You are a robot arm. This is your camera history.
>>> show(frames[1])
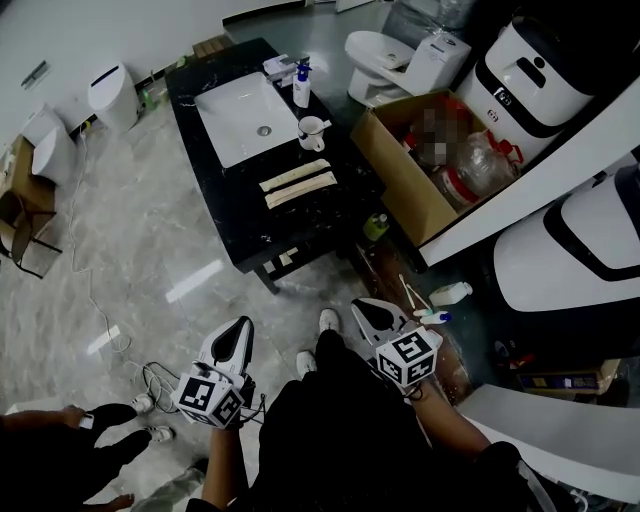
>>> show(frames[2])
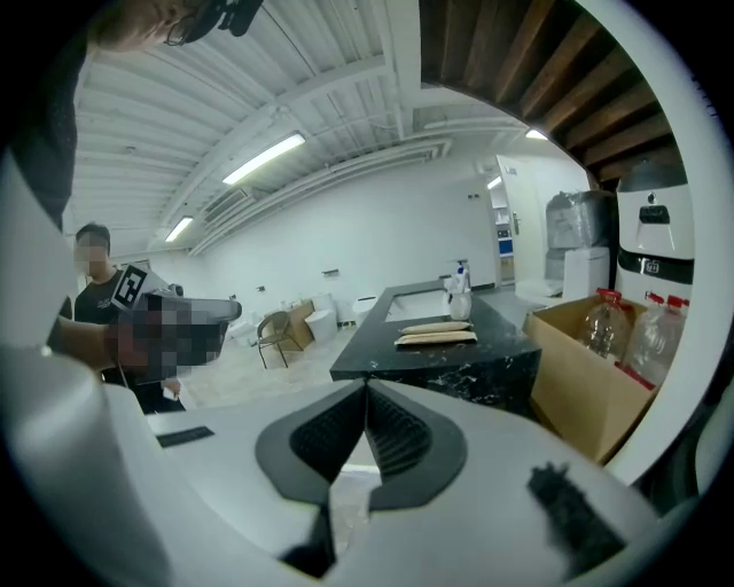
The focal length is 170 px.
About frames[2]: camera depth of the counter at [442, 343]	42 cm.
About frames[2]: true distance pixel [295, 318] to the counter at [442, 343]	250 cm.
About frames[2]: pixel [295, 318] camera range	253 cm.
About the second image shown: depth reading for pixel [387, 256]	282 cm.
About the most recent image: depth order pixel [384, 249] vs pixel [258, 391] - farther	Pixel [384, 249].
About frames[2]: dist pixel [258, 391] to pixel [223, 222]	343 cm.
